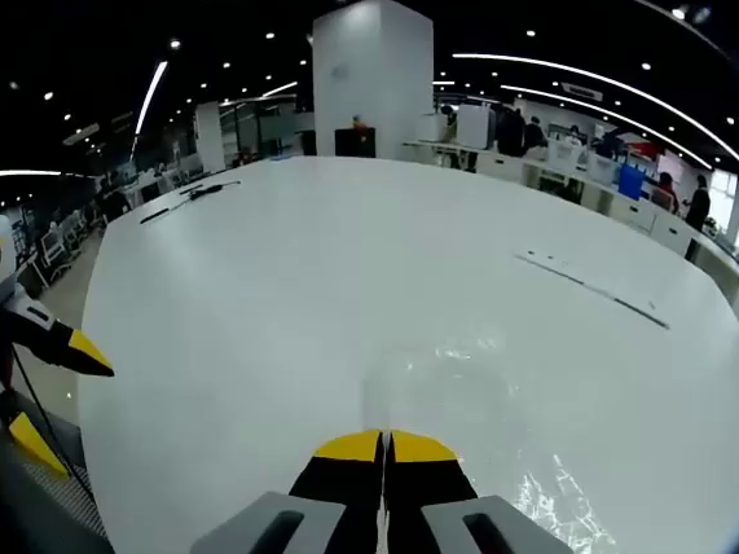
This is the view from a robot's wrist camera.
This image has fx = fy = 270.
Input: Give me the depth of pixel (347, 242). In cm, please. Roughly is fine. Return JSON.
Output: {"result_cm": 41}
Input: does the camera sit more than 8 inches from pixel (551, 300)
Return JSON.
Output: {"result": true}
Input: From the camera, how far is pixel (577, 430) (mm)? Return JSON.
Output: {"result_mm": 139}
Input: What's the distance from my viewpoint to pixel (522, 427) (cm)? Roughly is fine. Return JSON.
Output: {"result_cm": 15}
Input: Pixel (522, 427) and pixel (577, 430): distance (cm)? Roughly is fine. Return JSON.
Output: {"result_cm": 5}
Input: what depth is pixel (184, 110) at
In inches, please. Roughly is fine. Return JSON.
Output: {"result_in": 144}
